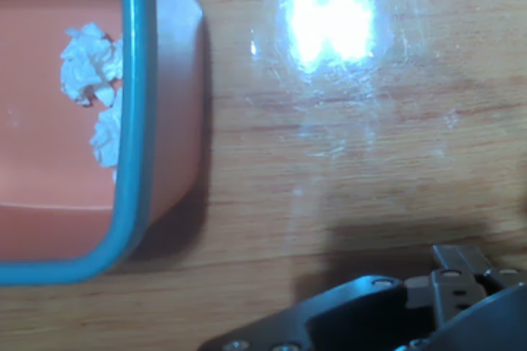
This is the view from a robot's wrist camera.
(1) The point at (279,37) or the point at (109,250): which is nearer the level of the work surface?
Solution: point at (279,37)
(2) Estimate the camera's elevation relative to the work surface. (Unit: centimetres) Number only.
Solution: 39.9
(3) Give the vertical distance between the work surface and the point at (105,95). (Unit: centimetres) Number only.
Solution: 2.1
